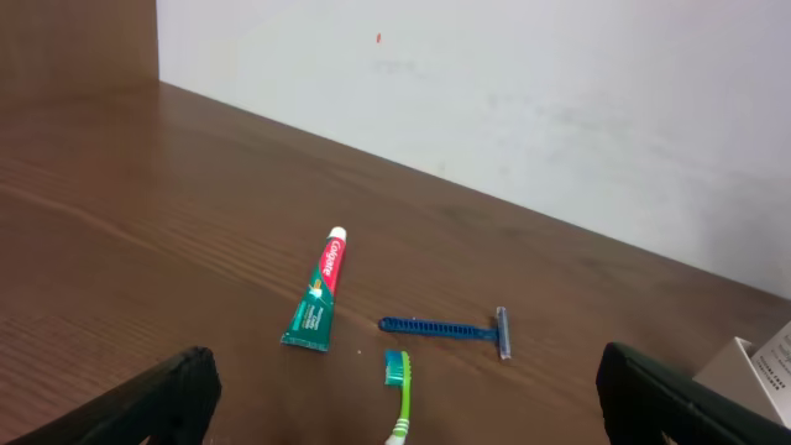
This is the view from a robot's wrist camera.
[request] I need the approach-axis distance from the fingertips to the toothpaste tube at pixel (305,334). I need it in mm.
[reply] 159
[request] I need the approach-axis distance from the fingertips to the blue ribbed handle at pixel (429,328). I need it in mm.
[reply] 196
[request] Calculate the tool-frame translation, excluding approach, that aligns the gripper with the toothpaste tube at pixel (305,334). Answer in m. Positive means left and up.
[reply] 0.068, -0.131
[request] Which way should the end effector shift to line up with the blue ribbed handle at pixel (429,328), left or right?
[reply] right
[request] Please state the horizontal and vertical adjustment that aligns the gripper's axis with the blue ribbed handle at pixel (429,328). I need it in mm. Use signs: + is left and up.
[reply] -26, -157
